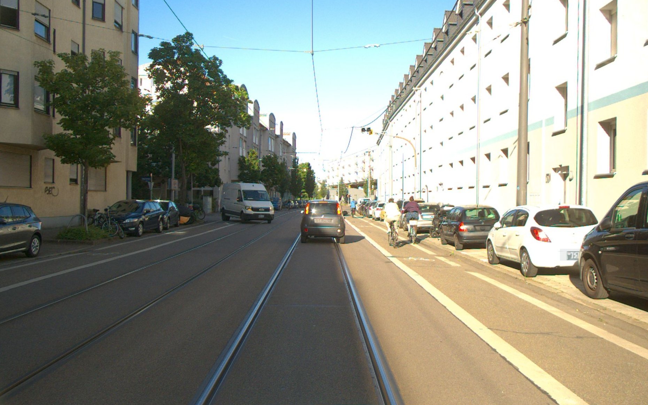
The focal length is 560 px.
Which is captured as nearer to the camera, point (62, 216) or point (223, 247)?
point (223, 247)

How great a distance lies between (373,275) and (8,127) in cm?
1550

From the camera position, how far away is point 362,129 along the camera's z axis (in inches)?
1431

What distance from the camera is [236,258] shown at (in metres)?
14.6

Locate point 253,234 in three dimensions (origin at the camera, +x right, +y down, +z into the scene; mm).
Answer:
(-3084, 1346, 24714)

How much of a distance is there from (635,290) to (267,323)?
212 inches

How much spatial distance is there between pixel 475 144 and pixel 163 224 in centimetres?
1639

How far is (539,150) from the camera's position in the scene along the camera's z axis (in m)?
20.7

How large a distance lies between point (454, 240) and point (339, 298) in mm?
11376

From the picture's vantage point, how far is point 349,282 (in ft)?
35.6

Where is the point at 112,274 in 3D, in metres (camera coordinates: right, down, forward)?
(-4.34, 1.40, 11.57)

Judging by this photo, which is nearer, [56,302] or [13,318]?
[13,318]

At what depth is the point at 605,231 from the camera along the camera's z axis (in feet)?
29.5

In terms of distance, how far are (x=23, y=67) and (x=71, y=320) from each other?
16.3 m

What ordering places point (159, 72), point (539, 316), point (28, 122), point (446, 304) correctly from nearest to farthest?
1. point (539, 316)
2. point (446, 304)
3. point (28, 122)
4. point (159, 72)

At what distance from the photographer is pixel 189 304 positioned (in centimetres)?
822

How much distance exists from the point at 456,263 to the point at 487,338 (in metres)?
8.63

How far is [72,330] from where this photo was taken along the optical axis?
6.65m

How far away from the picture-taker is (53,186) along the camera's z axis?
24.6 metres

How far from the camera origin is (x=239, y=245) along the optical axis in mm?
19018

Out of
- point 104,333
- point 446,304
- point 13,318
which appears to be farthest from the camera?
point 446,304

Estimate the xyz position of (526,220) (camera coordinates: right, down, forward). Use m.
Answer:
(4.42, 0.37, 12.21)

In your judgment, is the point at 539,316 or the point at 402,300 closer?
the point at 539,316
